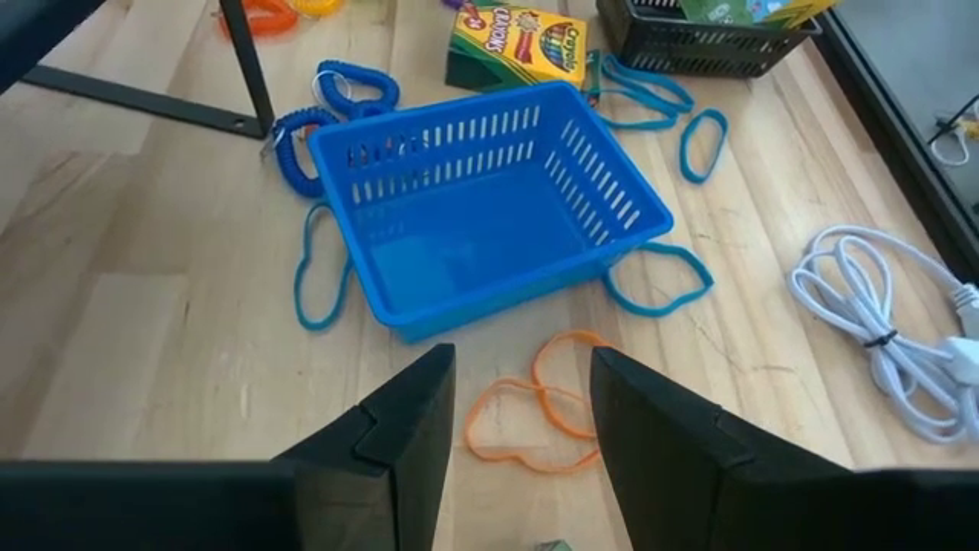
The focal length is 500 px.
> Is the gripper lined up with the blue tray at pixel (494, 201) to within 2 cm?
yes
